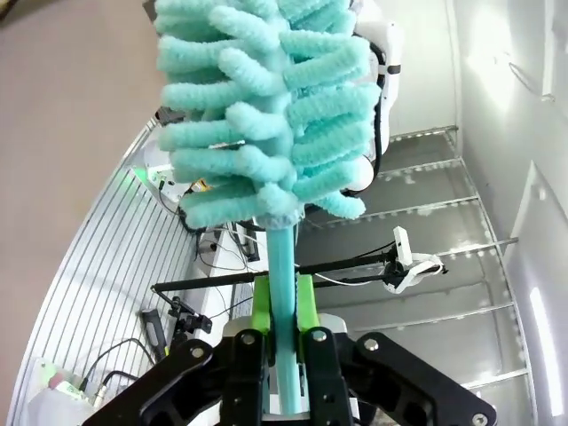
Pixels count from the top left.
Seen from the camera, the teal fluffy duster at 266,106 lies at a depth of 3.6 inches.
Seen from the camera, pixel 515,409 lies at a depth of 66.2 inches.
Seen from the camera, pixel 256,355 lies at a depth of 3.8 inches.
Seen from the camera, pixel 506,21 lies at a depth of 64.0 inches.
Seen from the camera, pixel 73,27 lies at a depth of 20.3 inches.
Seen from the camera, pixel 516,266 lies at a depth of 95.6 inches.
